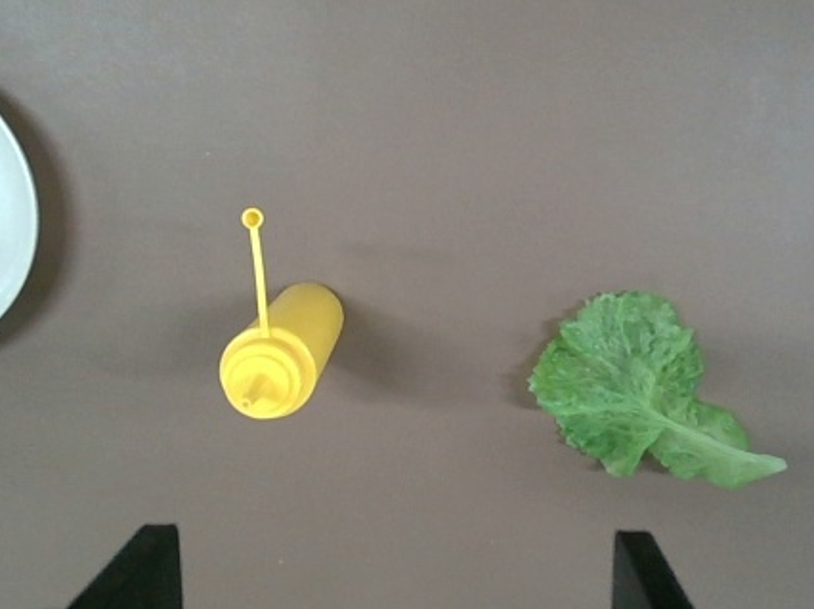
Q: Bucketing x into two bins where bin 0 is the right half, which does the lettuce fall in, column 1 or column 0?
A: Column 0.
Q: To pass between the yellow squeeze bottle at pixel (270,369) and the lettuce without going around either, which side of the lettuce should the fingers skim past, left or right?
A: Left.
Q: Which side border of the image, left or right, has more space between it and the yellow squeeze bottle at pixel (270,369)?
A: Right.
